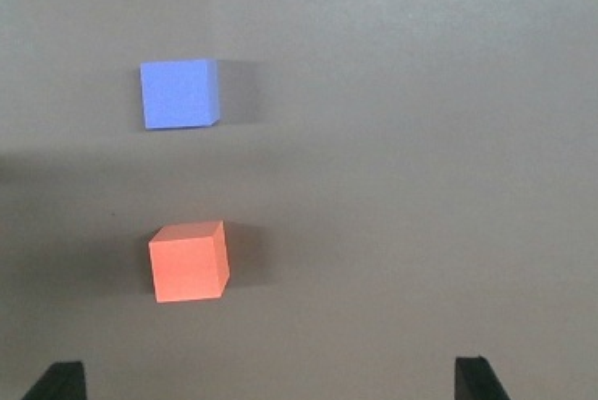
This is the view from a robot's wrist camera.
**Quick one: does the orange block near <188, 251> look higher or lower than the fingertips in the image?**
higher

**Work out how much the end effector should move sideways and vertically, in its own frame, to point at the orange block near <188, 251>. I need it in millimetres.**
104 mm to the left, 94 mm down

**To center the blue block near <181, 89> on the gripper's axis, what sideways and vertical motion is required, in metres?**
0.104 m to the left, 0.059 m up

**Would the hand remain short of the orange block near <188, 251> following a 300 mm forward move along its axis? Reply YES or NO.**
YES

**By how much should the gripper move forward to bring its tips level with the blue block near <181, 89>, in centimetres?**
41.5 cm

